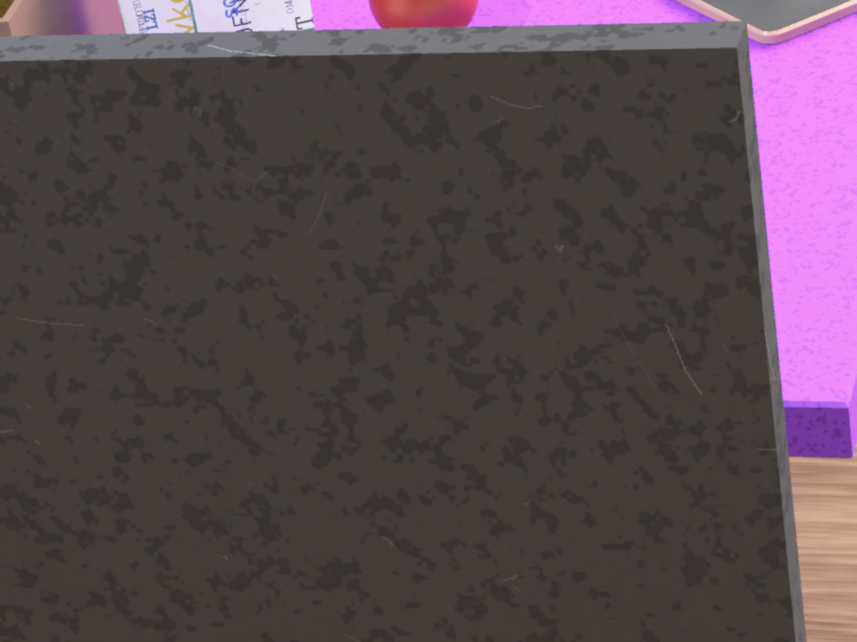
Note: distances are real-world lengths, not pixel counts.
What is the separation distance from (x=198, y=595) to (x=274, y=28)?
1.574 ft

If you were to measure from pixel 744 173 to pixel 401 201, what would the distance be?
0.122m

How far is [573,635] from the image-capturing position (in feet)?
3.510

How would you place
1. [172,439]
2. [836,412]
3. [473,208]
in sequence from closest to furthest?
1. [473,208]
2. [172,439]
3. [836,412]

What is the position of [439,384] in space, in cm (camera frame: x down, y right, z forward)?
(2.3, 0.4, 102.4)

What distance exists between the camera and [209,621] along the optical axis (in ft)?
3.652

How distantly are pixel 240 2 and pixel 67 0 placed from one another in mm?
94

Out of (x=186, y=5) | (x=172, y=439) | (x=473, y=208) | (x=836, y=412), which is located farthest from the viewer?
(x=186, y=5)

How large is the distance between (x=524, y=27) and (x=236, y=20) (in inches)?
22.14

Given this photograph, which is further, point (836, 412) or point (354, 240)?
point (836, 412)

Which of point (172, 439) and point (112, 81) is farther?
point (172, 439)

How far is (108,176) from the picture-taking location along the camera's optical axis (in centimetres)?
101.2

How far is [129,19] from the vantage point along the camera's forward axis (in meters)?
1.487

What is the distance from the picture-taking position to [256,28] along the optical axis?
4.941 feet

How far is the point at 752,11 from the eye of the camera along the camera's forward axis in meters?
1.569

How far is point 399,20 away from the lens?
158.2cm

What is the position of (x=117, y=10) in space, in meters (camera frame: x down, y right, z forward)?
(-0.175, -0.175, 1.590)

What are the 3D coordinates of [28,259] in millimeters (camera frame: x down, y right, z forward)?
(-23, -147, 1041)

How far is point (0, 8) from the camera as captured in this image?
167.7 cm

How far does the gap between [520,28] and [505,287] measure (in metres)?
0.095

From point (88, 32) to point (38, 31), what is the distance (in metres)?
0.078

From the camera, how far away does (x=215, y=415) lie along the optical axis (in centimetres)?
105.8
